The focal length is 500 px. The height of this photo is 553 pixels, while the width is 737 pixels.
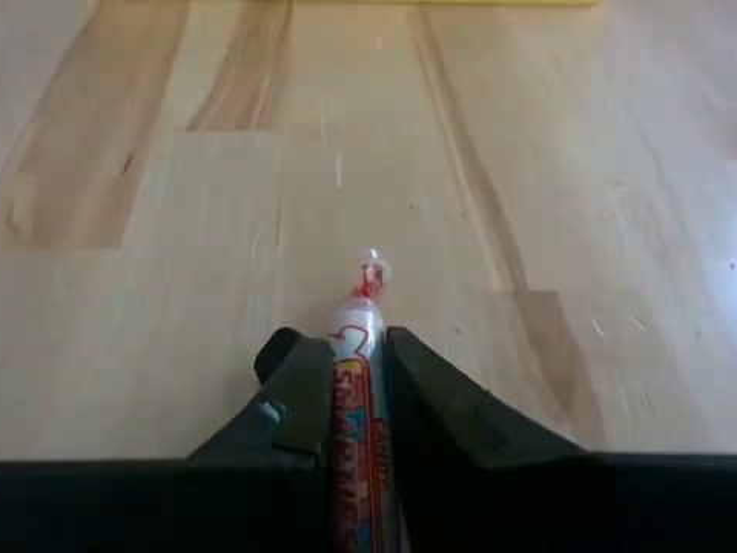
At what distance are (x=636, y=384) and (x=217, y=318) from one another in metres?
0.085

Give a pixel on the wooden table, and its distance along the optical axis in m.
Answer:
(60, 231), 0.112 m

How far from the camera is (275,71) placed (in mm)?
156

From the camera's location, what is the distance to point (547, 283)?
0.383ft

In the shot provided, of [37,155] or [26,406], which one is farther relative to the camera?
[37,155]

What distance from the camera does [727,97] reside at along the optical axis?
16.6 centimetres

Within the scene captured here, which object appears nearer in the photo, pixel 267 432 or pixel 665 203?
pixel 267 432

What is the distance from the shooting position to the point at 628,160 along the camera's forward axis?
144 millimetres

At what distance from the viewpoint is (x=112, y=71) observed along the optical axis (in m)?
0.150

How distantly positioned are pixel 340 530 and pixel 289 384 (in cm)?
2.4

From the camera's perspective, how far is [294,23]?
174 millimetres

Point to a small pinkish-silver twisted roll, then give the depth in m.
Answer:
(358, 332), 0.097 m

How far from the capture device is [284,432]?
63 mm

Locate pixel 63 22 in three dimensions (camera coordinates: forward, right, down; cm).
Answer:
(16.5, -10.7, -9.0)

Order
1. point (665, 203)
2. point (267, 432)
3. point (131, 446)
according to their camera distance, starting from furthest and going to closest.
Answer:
point (665, 203) → point (131, 446) → point (267, 432)

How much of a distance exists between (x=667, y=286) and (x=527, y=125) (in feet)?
0.194

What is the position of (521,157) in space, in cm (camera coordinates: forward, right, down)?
(14.1, 4.1, -3.3)

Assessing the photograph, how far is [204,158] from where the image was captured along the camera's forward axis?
0.130 m

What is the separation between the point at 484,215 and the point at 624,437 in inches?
2.26
